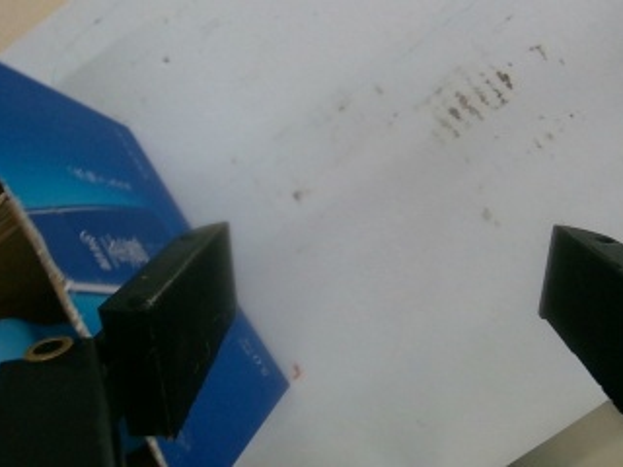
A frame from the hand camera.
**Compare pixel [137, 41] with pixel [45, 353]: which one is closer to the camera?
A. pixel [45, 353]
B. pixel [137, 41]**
A.

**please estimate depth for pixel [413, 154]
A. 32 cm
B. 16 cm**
A.

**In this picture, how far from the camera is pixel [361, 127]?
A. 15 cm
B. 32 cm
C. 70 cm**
B.

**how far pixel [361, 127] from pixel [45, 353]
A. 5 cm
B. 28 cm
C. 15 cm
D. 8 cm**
B.

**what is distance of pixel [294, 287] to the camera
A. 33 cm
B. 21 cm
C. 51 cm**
A.

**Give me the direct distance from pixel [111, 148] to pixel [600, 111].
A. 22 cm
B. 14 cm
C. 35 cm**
C.

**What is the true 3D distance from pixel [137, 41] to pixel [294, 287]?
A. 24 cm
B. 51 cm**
A.

